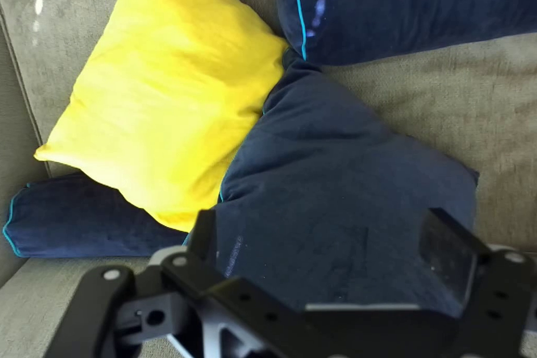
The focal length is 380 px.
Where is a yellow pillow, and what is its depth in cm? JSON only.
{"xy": [169, 103], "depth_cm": 55.5}
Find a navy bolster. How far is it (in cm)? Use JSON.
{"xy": [87, 220], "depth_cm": 68.8}
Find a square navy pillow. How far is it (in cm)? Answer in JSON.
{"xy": [345, 191], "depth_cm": 48.7}
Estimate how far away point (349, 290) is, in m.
0.457
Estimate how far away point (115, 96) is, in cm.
58.0
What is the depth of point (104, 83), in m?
0.588
